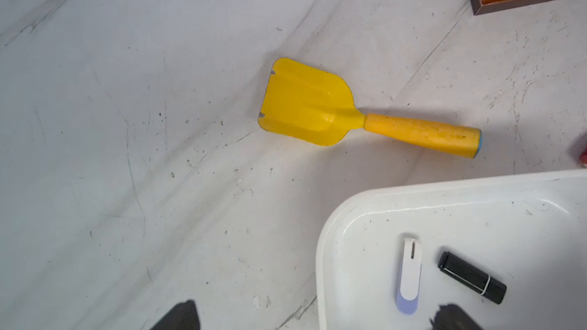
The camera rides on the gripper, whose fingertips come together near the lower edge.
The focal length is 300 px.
The along-axis distance from the fingertips to the storage box near (321, 285) works out to 0.091 metres.
The gripper's remaining advance to be level with the white-and-lilac usb flash drive near (409, 273) is 0.130 metres.
To bring the tool in line with the white-and-lilac usb flash drive near (409, 273), nudge it right.
The approach-axis offset between the TCP and the yellow scoop near (316, 109) is 0.213 metres.
Lining my fingers up with the yellow scoop near (316, 109) takes a sideways move of 0.005 metres left.
